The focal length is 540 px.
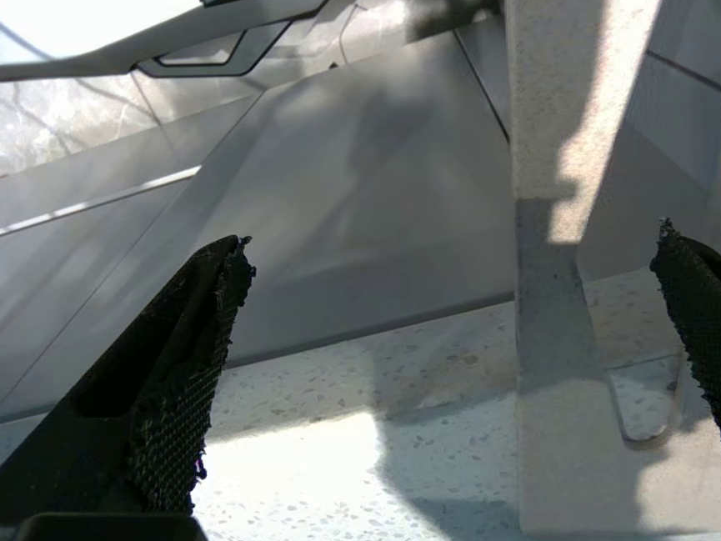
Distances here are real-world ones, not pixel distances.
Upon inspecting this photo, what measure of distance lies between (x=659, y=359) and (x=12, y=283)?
0.492 m

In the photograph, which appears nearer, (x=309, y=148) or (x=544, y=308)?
(x=544, y=308)

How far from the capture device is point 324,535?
19.6cm

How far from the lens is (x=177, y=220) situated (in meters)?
0.463

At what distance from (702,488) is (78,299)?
38.2 centimetres

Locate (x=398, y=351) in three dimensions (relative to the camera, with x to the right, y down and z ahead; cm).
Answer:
(1.4, 2.8, 18.7)

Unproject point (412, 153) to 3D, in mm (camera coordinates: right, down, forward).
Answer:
(42, -92, 421)

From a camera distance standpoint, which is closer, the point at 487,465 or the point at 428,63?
the point at 487,465

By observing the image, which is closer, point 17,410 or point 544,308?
point 544,308

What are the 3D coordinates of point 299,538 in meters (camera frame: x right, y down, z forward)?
(-0.022, 0.098, 0.198)

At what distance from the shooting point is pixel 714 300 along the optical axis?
0.091 m

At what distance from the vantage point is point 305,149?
520 mm

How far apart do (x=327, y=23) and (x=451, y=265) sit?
68.0 cm

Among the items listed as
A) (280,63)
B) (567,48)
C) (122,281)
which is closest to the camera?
(567,48)

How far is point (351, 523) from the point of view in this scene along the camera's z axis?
0.624 feet

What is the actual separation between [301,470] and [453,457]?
2.01 inches

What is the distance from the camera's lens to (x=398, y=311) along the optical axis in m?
0.249

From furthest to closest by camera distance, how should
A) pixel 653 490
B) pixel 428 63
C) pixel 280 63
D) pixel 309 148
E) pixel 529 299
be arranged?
pixel 280 63
pixel 428 63
pixel 309 148
pixel 653 490
pixel 529 299

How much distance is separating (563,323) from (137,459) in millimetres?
99

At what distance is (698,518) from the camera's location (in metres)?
0.168

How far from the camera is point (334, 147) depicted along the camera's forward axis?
0.496 metres

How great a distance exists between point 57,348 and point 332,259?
0.573 feet

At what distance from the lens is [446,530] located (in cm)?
18.8
